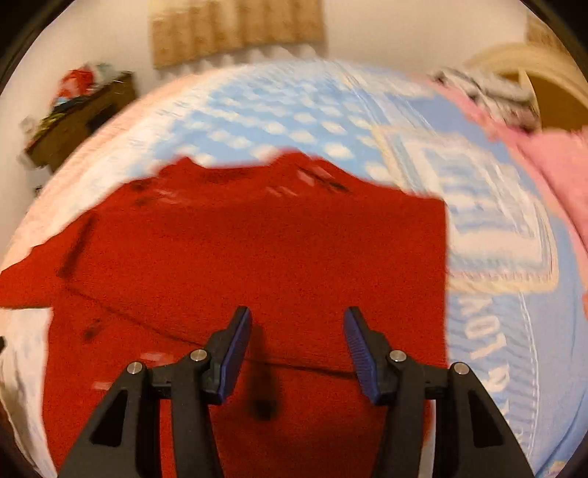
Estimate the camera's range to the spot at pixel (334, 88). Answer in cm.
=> 42.7
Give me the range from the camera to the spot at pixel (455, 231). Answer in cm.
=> 19.0
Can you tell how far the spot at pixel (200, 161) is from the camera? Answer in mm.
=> 264
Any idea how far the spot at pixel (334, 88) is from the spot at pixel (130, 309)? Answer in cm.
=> 56.7
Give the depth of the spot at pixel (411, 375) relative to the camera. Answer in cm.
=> 6.2
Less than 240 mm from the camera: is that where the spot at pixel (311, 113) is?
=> Nope
